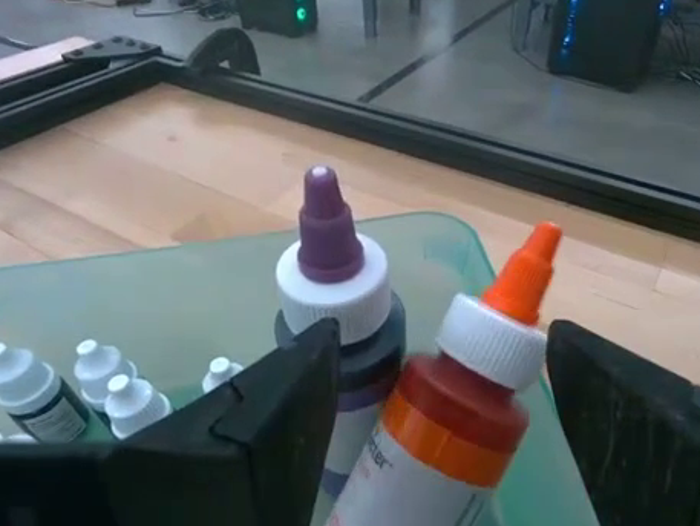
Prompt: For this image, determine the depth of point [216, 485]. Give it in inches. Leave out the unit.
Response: 2.1

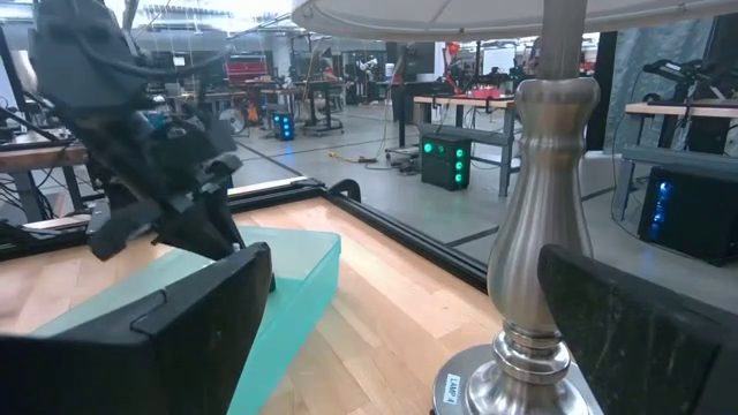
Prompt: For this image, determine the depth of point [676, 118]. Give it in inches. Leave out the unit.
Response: 107.0

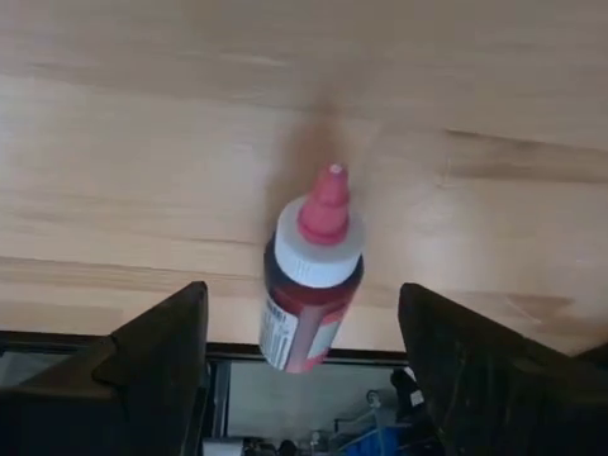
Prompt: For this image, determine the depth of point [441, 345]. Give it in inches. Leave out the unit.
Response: 3.2

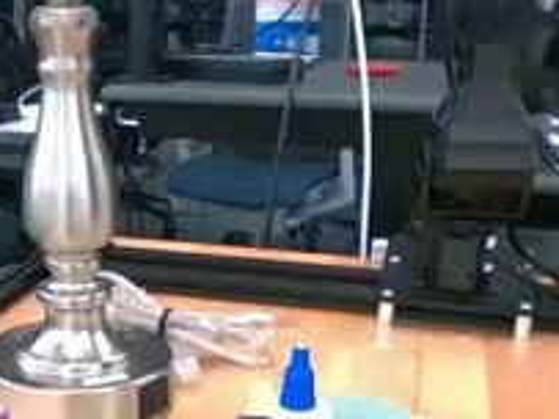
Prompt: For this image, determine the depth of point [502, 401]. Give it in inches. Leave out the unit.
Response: 23.3

